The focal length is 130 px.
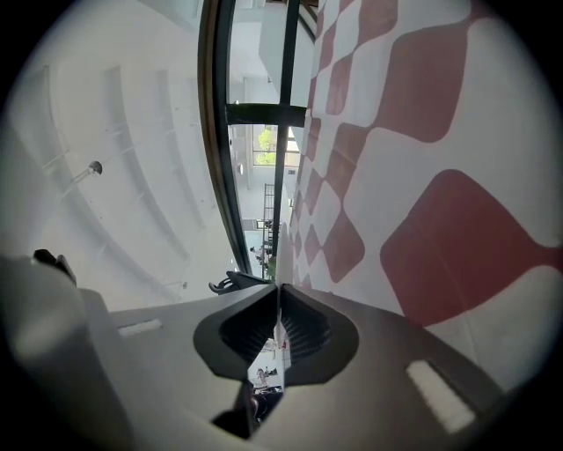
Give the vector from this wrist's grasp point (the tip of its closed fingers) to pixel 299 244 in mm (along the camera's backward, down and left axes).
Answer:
(-287, 12, -58)

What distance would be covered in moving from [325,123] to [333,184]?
0.380 feet

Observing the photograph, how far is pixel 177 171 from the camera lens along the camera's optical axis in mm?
3410

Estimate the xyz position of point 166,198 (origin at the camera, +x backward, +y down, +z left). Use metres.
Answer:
(-3.163, -0.706, 3.386)

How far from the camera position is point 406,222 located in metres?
0.074

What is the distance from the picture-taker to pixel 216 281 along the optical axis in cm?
404.0

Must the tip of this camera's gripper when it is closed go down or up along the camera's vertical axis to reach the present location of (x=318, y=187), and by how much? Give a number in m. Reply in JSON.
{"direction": "up", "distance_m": 0.121}

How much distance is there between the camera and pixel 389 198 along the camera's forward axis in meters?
0.089

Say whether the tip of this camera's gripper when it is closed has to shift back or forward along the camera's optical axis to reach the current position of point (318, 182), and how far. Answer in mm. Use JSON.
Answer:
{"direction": "forward", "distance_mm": 138}

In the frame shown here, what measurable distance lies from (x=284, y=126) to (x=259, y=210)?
652.2cm

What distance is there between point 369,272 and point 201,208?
5900 mm

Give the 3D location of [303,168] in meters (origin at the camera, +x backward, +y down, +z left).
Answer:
(-0.337, -0.143, -0.057)

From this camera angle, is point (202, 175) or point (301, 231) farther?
point (202, 175)

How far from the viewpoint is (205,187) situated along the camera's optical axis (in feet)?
16.376

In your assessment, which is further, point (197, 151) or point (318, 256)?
point (197, 151)

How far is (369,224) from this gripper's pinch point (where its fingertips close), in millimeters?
104

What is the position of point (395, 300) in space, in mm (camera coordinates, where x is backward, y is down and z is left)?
(-75, 60, -86)

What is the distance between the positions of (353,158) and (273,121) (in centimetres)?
35.1

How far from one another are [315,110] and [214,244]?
526.0 cm

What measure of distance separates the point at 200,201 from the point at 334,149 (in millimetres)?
5733

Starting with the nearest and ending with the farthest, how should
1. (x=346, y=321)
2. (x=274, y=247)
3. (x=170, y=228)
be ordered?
(x=346, y=321)
(x=274, y=247)
(x=170, y=228)

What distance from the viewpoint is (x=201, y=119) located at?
1.019 feet

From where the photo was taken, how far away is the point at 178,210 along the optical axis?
369.4 centimetres

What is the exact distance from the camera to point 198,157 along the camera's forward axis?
4.205m

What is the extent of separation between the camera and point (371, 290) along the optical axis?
0.104m

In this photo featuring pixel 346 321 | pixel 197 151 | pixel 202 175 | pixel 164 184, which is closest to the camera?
pixel 346 321

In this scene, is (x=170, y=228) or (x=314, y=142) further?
(x=170, y=228)
